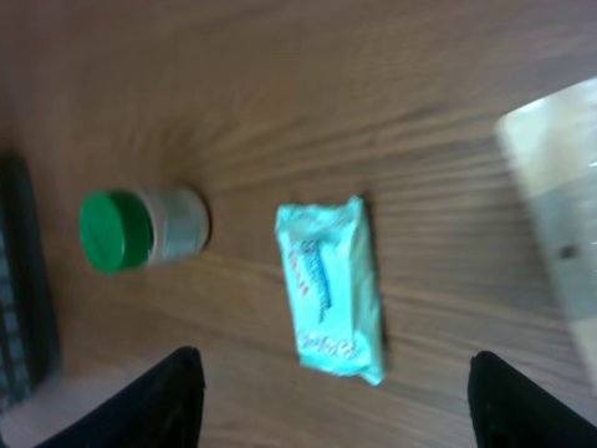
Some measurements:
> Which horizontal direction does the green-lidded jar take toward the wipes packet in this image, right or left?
right
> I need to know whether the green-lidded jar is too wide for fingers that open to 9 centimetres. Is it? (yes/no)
No
